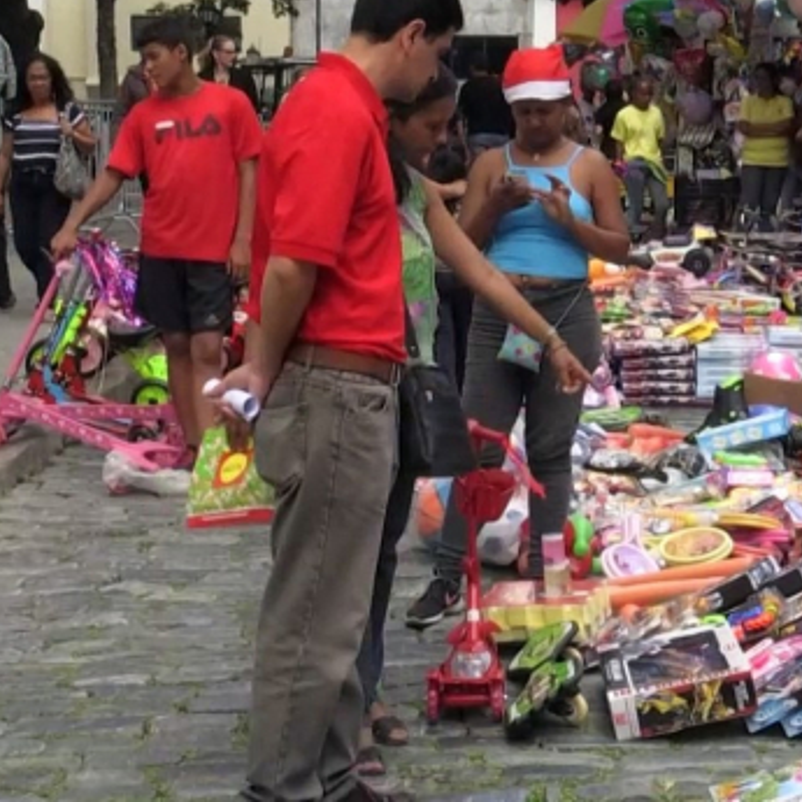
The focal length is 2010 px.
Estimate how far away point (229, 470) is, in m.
4.719
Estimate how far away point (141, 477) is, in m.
8.961
